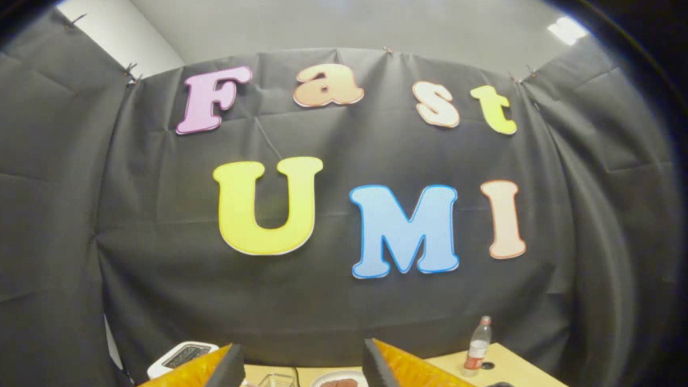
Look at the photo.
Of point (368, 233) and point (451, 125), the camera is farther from point (451, 125).
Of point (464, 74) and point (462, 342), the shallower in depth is point (462, 342).
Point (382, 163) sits 90.1 cm from the camera.
